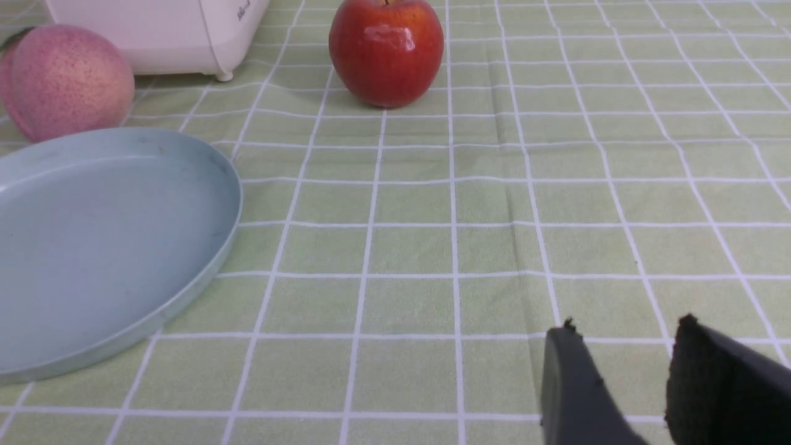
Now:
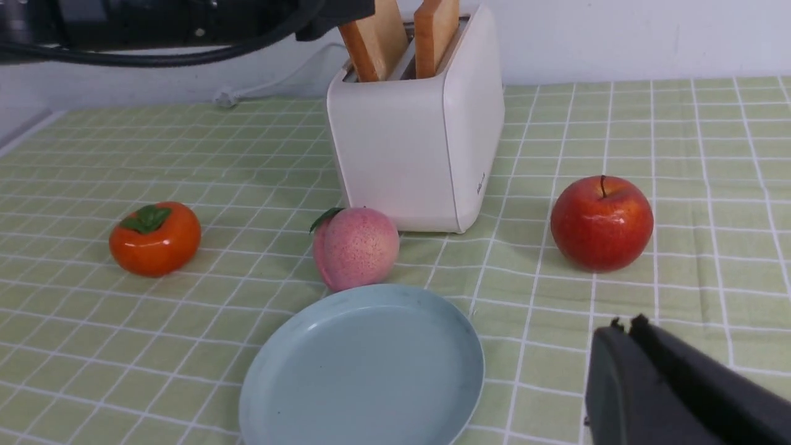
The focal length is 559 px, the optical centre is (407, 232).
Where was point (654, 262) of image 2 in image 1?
[448, 95]
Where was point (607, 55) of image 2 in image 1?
out of view
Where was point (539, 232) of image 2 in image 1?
[324, 75]
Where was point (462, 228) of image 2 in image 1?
[224, 68]
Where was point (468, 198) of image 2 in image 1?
[226, 21]
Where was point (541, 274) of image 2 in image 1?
[323, 115]
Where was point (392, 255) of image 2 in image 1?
[121, 91]
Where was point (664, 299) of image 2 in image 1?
[458, 127]
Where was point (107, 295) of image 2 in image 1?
out of view
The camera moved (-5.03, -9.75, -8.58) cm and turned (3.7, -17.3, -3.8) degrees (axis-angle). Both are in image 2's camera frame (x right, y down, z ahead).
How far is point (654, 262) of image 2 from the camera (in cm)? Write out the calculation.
Same point in image 1: (448, 95)
Lens distortion: small
Corrected for the turn = (448, 95) rotated by (-3.7, 17.3, 3.8) degrees = (634, 133)
Shift in y = 133 − 262 = -129 px
Pixels from centre = 133 − 232 = -99 px
Depth = (focal length × move down − pixels from centre × move ahead) ÷ shift = (559 × (-9.75) − (-99) × (-8.58)) ÷ (-129) = (-5450.25 − 849.42) ÷ (-129) = -6299.67 ÷ (-129) = 48.8 cm
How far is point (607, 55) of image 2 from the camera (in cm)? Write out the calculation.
Same point in image 1: out of view, so can't triangulate
Depth ≈ 75.2 cm
